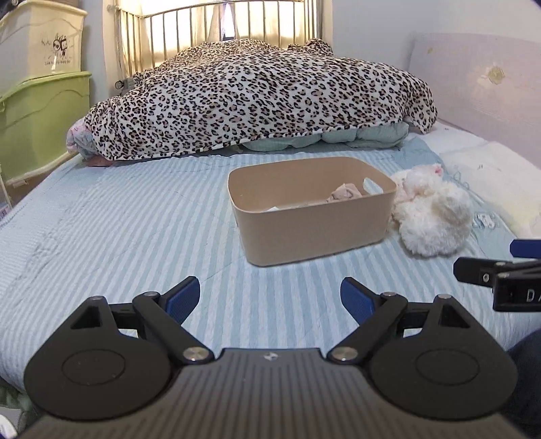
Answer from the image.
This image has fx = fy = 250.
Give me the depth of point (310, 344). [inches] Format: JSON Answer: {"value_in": 11.6}
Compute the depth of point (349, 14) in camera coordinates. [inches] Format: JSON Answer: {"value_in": 42.7}
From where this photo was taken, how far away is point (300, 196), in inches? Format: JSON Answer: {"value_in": 22.4}
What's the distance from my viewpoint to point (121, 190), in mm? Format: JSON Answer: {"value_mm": 660}
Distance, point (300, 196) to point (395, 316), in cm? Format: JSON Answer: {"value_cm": 50.0}
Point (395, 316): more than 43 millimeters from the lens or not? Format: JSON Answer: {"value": true}
